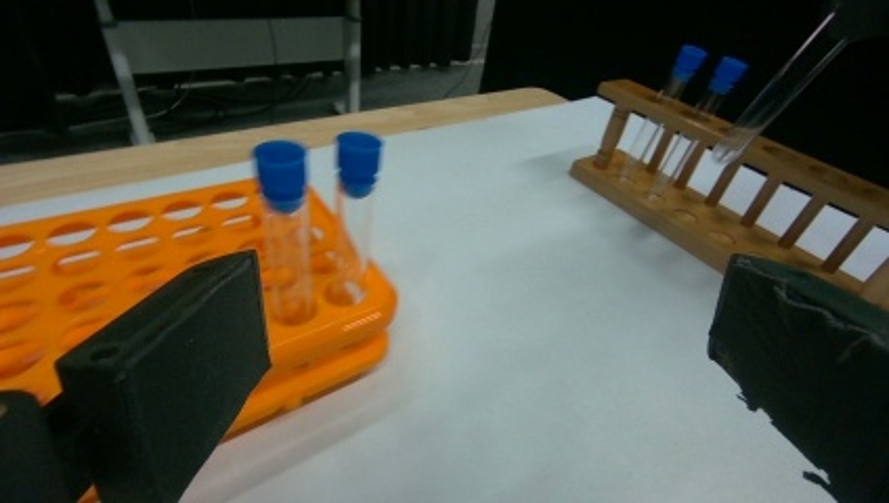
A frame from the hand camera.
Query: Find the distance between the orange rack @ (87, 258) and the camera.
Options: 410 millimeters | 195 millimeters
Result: 195 millimeters
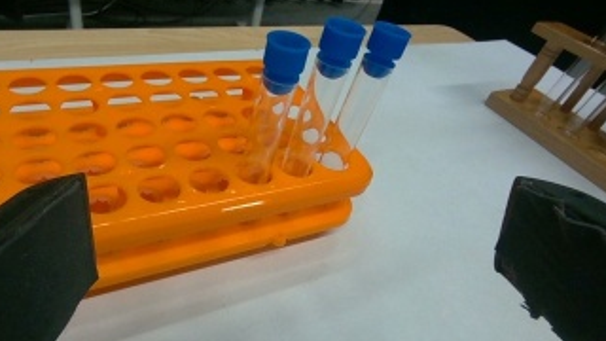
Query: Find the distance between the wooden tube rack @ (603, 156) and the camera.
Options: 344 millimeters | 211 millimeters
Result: 344 millimeters
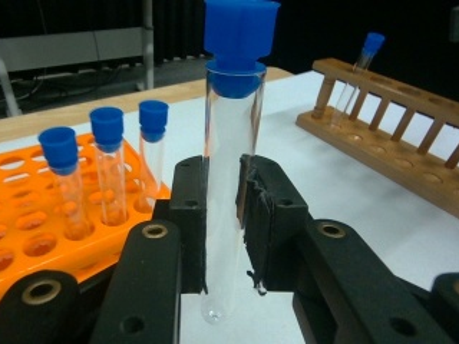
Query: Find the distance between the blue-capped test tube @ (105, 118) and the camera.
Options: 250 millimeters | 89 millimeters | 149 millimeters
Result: 149 millimeters
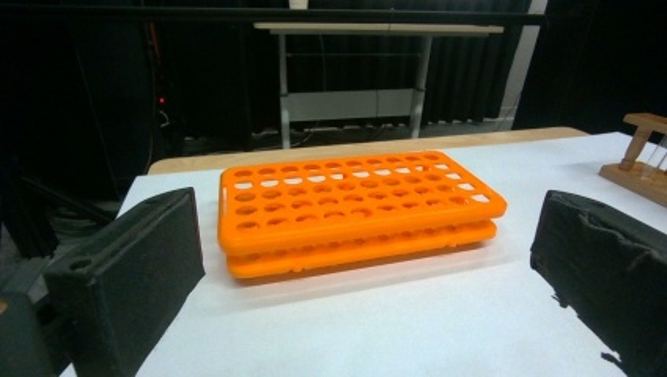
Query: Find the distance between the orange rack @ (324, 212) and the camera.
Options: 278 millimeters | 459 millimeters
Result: 278 millimeters
